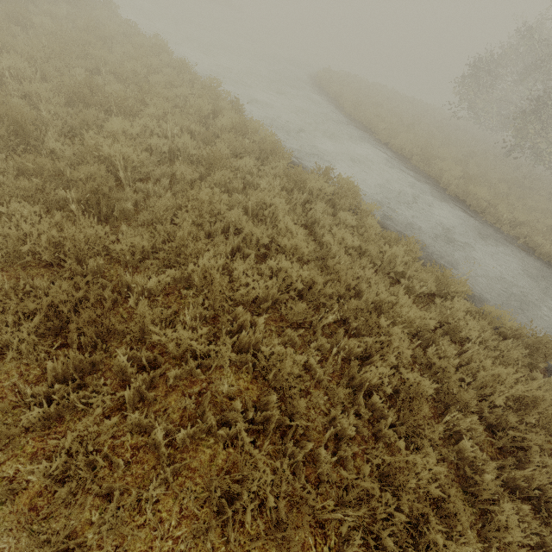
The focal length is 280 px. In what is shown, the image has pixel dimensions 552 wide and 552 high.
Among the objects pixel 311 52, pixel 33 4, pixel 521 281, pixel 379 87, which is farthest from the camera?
pixel 311 52

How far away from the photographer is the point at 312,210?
5.90m

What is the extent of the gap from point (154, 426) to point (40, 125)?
5.74 meters

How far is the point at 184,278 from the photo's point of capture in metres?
3.86

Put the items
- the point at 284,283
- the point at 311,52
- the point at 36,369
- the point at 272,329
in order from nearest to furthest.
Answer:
1. the point at 36,369
2. the point at 272,329
3. the point at 284,283
4. the point at 311,52

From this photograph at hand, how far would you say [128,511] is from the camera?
7.32ft

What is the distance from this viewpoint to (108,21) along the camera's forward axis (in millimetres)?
10789

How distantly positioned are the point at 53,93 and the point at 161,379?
22.6 ft

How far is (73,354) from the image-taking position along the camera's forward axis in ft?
8.26

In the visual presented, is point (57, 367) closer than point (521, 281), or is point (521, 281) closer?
point (57, 367)

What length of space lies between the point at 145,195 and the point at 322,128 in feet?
32.7

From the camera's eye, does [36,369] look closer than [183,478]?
No

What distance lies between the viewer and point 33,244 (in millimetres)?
3396

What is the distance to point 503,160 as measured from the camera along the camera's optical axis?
18.2 metres

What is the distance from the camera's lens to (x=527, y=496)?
340 centimetres

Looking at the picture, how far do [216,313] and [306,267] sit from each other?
1419 mm

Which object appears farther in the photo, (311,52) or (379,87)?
(311,52)

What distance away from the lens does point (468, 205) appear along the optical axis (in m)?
10.9

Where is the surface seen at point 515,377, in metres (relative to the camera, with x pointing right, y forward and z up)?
(3.25, 3.75, -1.38)

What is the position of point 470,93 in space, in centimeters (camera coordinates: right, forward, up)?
(1219, 1730, 1143)
